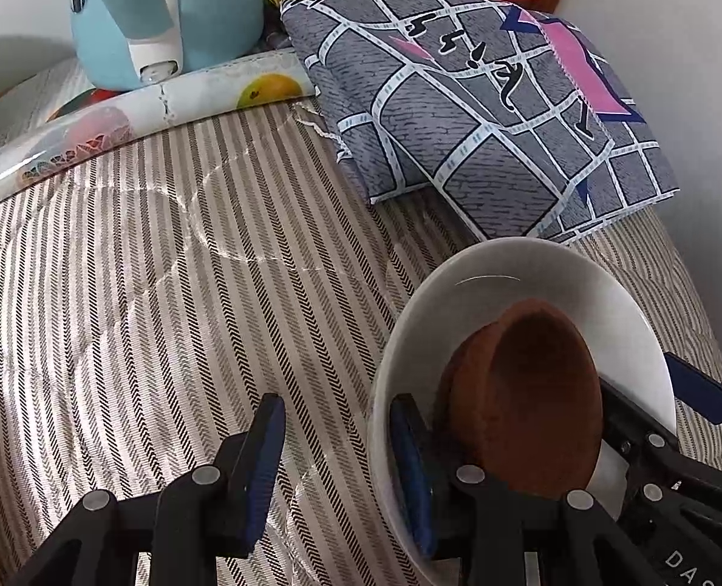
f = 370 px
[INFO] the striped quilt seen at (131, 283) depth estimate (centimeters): 14.8
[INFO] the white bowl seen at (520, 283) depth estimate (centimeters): 12.6
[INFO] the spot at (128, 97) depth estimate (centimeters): 16.2
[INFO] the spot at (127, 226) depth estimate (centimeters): 15.9
